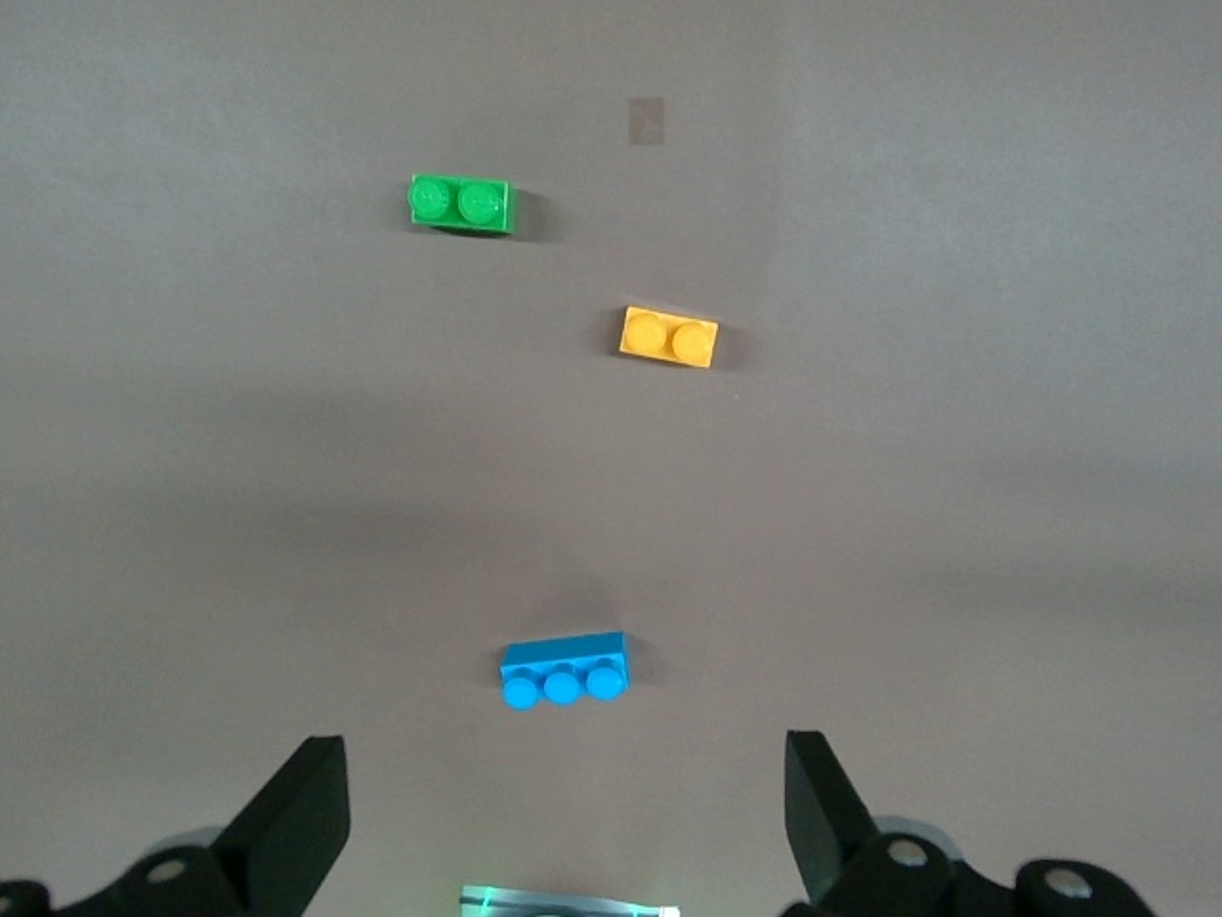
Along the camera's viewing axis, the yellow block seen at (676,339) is 49 centimeters out.
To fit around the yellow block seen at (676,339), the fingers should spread 3 centimeters.
